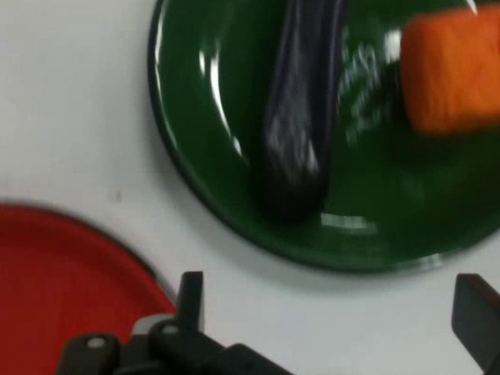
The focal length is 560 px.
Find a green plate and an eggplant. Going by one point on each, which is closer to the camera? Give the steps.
Green plate: pixel (204, 105), depth ≈ 30.4 cm
Eggplant: pixel (297, 123), depth ≈ 27.2 cm
Depths: 27.2 < 30.4
Closer: eggplant
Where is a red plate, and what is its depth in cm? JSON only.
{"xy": [26, 301], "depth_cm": 31.1}
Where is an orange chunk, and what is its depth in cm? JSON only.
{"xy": [465, 67], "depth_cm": 25.3}
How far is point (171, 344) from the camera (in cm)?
12.2
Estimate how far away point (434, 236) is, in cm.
29.3
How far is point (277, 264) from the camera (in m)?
0.30
